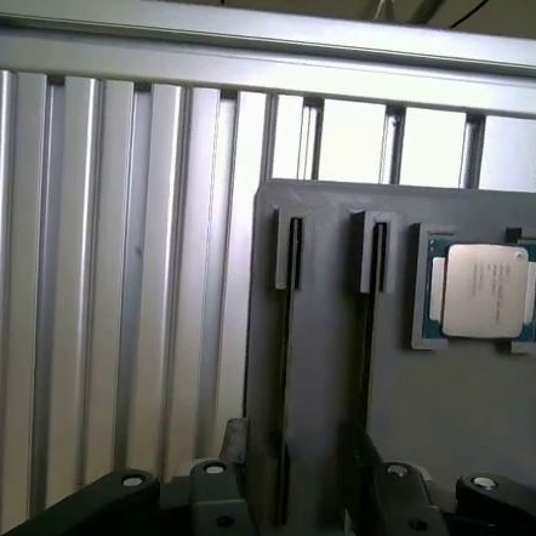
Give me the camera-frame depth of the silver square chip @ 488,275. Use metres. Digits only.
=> 0.215
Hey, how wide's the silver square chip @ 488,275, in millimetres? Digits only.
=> 39
